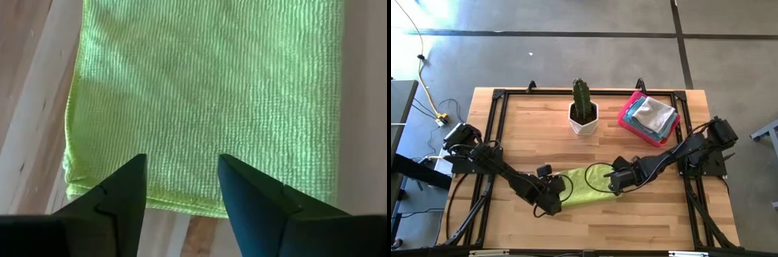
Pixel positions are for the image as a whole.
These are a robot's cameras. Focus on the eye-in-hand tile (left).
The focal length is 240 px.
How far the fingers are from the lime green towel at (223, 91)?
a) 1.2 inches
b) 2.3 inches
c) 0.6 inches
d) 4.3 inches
b) 2.3 inches
